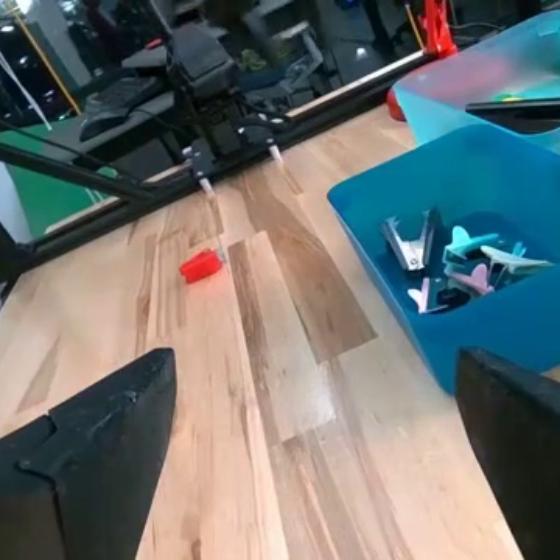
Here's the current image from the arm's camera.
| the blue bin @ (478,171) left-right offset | 143 mm right |
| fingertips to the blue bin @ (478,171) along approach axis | 290 mm |
